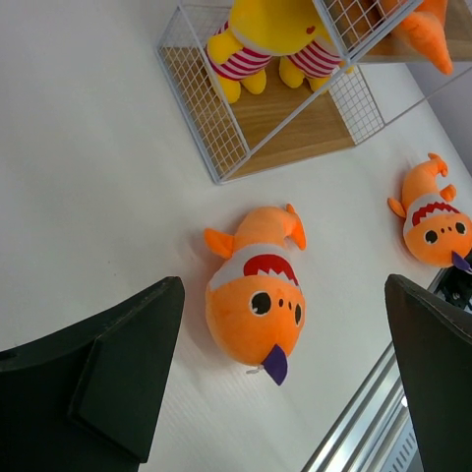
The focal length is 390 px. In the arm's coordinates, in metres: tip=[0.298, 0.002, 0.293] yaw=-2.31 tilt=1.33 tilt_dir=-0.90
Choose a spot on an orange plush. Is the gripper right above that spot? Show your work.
Orange plush: pixel (420, 29)
Where the gripper would land: (124, 354)
Gap right in the picture: about 0.112 m
Gap up in the picture: about 0.209 m
Picture right, in the arm's axes = (cos(yaw), sin(yaw)) = (cos(-2.31), sin(-2.31)) = (-0.674, -0.739)
Picture up, in the arm's axes = (-sin(yaw), cos(yaw)) = (0.739, -0.674)
Move = gap right * picture right + gap up * picture up = 0.112 * (-0.674, -0.739) + 0.209 * (0.739, -0.674) = (0.079, -0.224) m
New position = tip + move = (0.298, 0.002) + (0.079, -0.224) = (0.377, -0.222) m
Distance to move = sqrt(0.079^2 + (-0.224)^2) = 0.238 m
Lined up (within 0.02 m)? 0.238 >= 0.02, so no
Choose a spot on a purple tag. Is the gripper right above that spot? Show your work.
Purple tag: pixel (276, 366)
Where the gripper would land: (124, 354)
Gap right in the picture: about 0.125 m
Gap up in the picture: about -0.009 m
Picture right, in the arm's axes = (cos(yaw), sin(yaw)) = (cos(-2.31), sin(-2.31)) = (-0.674, -0.739)
Picture up, in the arm's axes = (-sin(yaw), cos(yaw)) = (0.739, -0.674)
Move = gap right * picture right + gap up * picture up = 0.125 * (-0.674, -0.739) + (-0.009) * (0.739, -0.674) = (-0.091, -0.086) m
New position = tip + move = (0.298, 0.002) + (-0.091, -0.086) = (0.207, -0.084) m
Distance to move = sqrt((-0.091)^2 + (-0.086)^2) = 0.125 m
Lined up (within 0.02 m)? 0.125 >= 0.02, so no
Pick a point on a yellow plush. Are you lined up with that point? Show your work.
Yellow plush: pixel (263, 29)
Where the gripper would land: (124, 354)
Gap right in the picture: about 0.058 m
Gap up in the picture: about 0.326 m
Picture right, in the arm's axes = (cos(yaw), sin(yaw)) = (cos(-2.31), sin(-2.31)) = (-0.674, -0.739)
Picture up, in the arm's axes = (-sin(yaw), cos(yaw)) = (0.739, -0.674)
Move = gap right * picture right + gap up * picture up = 0.058 * (-0.674, -0.739) + 0.326 * (0.739, -0.674) = (0.202, -0.263) m
New position = tip + move = (0.298, 0.002) + (0.202, -0.263) = (0.500, -0.261) m
Distance to move = sqrt(0.202^2 + (-0.263)^2) = 0.332 m
Lined up (within 0.02 m)? 0.332 >= 0.02, so no
